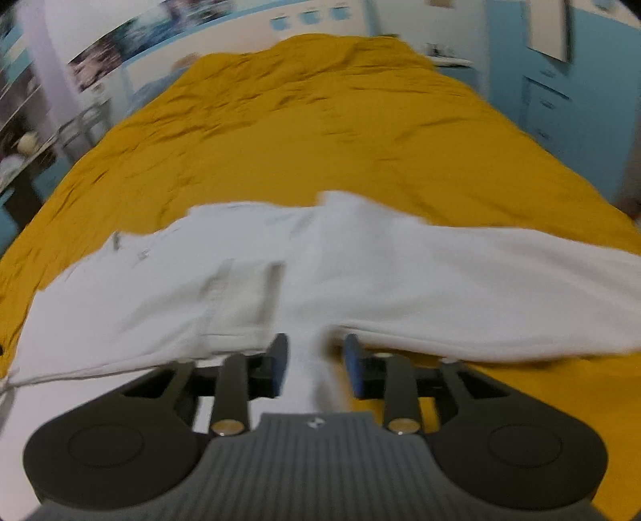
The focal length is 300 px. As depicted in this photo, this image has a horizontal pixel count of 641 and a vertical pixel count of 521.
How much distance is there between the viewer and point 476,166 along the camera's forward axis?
351 millimetres

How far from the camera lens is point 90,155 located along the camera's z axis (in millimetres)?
869

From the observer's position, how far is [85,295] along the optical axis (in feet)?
1.069

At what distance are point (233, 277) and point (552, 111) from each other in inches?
65.83

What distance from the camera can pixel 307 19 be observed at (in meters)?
1.221

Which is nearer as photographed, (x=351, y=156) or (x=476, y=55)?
(x=351, y=156)

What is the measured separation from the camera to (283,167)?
1.447ft

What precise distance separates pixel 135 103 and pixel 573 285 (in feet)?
5.477

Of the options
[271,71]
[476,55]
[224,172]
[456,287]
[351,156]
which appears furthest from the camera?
[476,55]

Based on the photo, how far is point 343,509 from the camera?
0.036 m

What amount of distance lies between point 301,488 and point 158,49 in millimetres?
2084

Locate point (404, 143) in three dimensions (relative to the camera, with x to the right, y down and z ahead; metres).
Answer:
(0.136, -0.197, 0.428)

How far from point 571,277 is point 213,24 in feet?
6.331

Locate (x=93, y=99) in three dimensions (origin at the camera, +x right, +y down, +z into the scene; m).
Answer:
(-1.594, -1.205, 1.417)

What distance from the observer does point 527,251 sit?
8.46 inches

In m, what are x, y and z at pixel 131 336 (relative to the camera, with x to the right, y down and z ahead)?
(-0.189, 0.069, 0.258)

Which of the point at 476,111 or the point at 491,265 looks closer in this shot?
the point at 491,265

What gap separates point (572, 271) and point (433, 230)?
14.0cm

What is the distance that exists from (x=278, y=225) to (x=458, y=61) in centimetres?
154.6

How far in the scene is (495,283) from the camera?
0.202 meters

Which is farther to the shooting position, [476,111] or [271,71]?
[271,71]

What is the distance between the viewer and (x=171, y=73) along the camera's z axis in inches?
45.51

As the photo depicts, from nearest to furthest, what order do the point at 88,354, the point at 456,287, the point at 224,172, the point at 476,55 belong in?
the point at 456,287 → the point at 88,354 → the point at 224,172 → the point at 476,55
